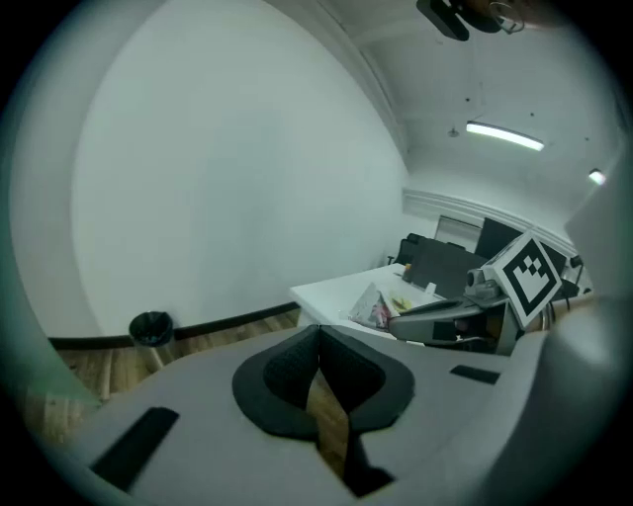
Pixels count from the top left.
<question>whats closer to the camera pixel <447, 295> or pixel <350, 184>
Use a full sentence.</question>
<answer>For pixel <447, 295> versus pixel <350, 184>, closer to the camera is pixel <447, 295>.</answer>
<question>whats closer to the camera pixel <275, 127> or pixel <380, 327>
Use a full sentence.</question>
<answer>For pixel <275, 127> versus pixel <380, 327>, closer to the camera is pixel <380, 327>.</answer>
<question>whats closer to the camera pixel <380, 353> or pixel <340, 120>
Use a full sentence.</question>
<answer>For pixel <380, 353> versus pixel <340, 120>, closer to the camera is pixel <380, 353>.</answer>
